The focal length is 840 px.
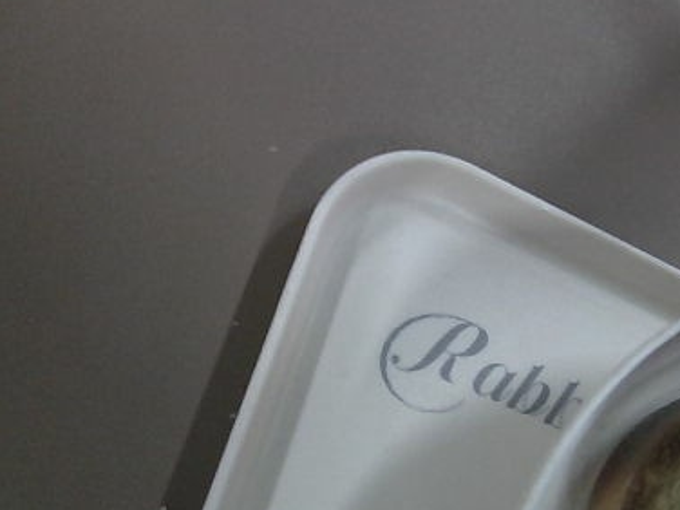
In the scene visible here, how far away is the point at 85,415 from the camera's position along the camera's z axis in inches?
7.09

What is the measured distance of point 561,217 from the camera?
0.739ft

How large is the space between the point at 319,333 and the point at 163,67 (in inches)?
2.98

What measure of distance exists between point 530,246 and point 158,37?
110 mm

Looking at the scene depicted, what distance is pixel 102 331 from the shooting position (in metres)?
0.187

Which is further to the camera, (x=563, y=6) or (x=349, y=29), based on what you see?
(x=563, y=6)

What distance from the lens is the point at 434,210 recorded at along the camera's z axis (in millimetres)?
222

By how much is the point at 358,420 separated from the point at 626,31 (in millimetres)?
161

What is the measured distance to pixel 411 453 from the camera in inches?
7.85

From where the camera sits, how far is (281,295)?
8.01 inches

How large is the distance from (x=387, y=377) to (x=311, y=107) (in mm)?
73

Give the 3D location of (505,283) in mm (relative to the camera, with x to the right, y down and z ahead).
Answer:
(44, 7, 224)

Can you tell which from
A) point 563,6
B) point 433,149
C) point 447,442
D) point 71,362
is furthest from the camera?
point 563,6

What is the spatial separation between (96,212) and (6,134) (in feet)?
0.084

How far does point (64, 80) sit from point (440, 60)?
10.1 cm

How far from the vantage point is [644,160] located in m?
0.258

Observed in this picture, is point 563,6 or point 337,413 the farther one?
point 563,6

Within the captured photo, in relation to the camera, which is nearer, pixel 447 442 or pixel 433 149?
pixel 447 442

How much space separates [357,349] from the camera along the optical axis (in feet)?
0.669

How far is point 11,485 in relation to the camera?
0.561 feet

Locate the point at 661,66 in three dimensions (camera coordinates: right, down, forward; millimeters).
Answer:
(105, -62, 273)

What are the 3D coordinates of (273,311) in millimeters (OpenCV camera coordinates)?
(-16, 14, 202)

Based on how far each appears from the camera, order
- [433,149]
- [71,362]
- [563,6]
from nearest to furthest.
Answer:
[71,362], [433,149], [563,6]
